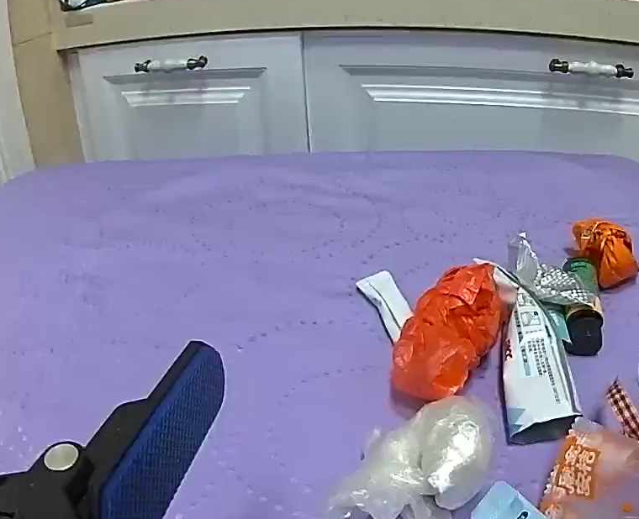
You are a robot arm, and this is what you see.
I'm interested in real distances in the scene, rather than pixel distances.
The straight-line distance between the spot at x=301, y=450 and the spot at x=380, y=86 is 55 cm.
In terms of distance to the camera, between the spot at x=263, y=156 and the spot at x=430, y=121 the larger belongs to the spot at x=430, y=121.
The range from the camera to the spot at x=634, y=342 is 27 cm.
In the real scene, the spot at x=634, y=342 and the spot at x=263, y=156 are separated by 42 cm, point to point.
